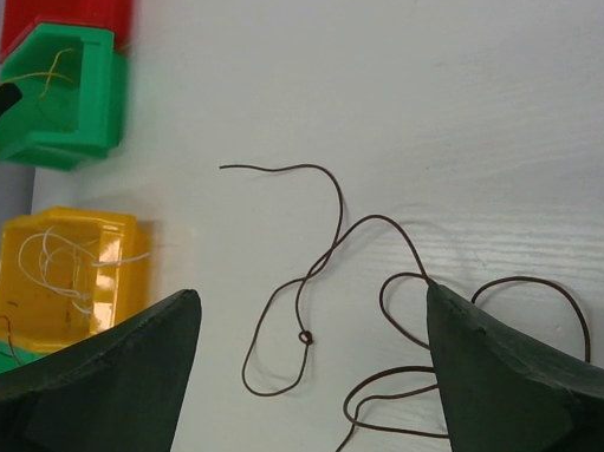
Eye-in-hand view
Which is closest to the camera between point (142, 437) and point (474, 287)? point (142, 437)
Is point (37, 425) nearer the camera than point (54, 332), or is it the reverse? point (37, 425)
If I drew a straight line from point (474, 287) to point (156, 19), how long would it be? 43 cm
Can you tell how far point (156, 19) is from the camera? 49 cm
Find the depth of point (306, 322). 29 cm
